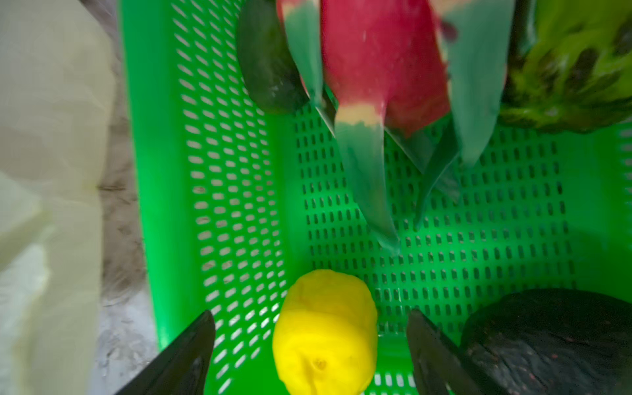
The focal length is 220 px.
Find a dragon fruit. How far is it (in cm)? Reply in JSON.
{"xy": [379, 62], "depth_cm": 8.3}
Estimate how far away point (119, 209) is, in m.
0.230
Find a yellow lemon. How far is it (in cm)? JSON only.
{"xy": [325, 335], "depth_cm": 11.7}
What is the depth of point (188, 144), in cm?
11.1
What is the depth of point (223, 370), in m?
0.117
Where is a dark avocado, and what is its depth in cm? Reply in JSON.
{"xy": [554, 338], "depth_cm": 10.5}
